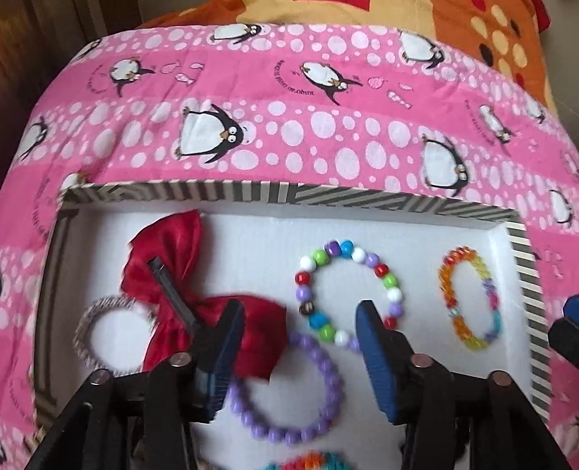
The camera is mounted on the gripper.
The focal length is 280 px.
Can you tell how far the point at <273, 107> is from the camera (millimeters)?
206 millimeters
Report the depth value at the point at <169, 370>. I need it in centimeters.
6.9 centimeters
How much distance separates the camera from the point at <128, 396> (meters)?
0.064 meters
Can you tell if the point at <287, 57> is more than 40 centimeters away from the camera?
No
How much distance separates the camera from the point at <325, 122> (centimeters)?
20.3 centimeters
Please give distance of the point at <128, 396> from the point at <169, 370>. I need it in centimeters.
1.7 centimeters
